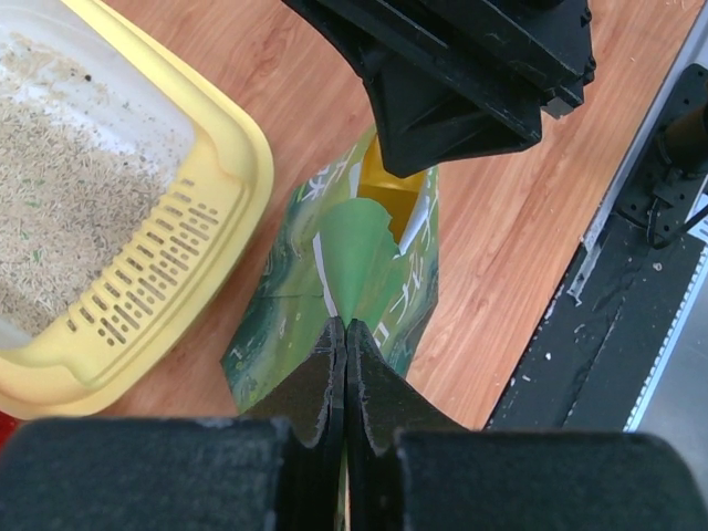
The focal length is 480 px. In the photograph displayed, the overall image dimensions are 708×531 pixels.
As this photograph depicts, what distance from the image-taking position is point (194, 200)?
1.171ft

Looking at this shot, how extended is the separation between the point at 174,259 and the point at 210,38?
256mm

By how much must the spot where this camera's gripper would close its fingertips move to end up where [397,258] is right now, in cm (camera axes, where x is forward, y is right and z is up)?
(2.9, 1.9, 2.2)

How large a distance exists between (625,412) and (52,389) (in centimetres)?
48.9

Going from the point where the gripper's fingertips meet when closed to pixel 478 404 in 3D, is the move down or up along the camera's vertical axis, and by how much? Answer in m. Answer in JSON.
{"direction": "down", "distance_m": 0.112}

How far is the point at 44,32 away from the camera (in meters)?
0.447

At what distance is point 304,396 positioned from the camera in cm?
8.4

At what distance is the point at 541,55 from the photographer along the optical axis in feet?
0.436

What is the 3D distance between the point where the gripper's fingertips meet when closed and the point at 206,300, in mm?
230

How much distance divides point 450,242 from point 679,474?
0.446 metres

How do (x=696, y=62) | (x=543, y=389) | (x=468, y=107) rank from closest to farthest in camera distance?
1. (x=468, y=107)
2. (x=543, y=389)
3. (x=696, y=62)

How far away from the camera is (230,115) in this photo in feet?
1.220

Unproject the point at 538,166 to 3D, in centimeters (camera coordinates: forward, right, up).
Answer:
(49.4, 19.0, 10.2)

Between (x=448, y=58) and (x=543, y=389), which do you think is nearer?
(x=448, y=58)

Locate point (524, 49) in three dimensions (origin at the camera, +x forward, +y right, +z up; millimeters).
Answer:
(131, 47, 59)

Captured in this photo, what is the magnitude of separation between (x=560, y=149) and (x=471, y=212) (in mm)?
122

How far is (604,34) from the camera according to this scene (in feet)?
1.736

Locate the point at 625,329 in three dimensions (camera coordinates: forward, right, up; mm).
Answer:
(472, 269, -63)

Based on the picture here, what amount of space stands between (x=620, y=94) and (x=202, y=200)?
0.455 meters

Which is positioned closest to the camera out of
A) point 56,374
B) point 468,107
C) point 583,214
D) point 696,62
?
point 468,107

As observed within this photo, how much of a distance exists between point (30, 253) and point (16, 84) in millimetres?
163

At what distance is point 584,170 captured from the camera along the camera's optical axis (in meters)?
0.500

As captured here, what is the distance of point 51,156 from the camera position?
1.418 feet

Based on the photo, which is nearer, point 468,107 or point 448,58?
point 448,58

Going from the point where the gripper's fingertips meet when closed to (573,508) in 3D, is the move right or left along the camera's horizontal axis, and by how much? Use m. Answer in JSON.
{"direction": "right", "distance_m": 0.016}

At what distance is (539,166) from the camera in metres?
0.494

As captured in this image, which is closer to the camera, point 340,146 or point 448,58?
point 448,58
